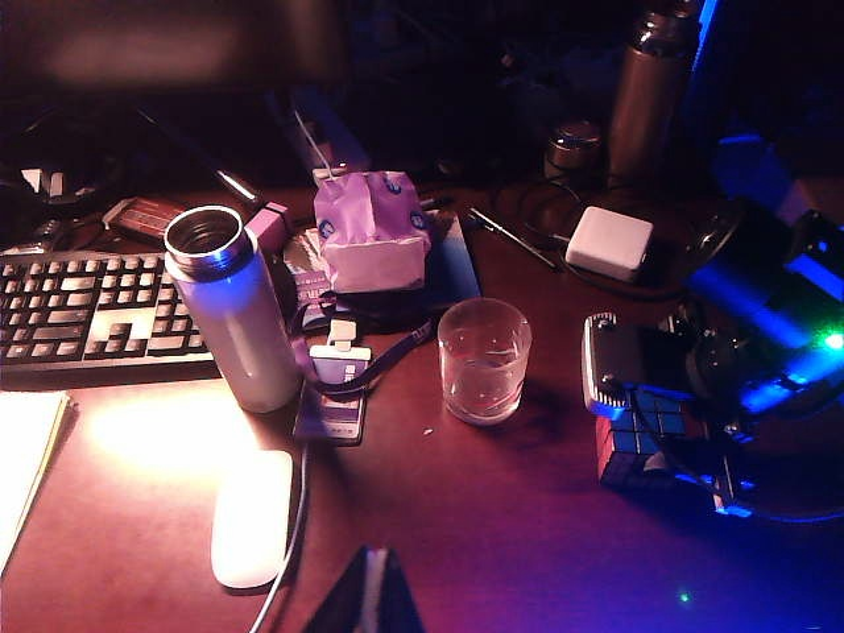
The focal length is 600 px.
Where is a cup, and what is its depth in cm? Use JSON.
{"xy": [483, 360], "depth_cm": 53.4}
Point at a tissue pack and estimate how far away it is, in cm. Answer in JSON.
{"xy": [372, 230], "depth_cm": 58.6}
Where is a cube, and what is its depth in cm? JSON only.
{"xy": [629, 450], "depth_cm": 45.4}
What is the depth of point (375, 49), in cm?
95.3
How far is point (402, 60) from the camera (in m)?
0.949
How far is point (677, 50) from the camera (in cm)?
61.8
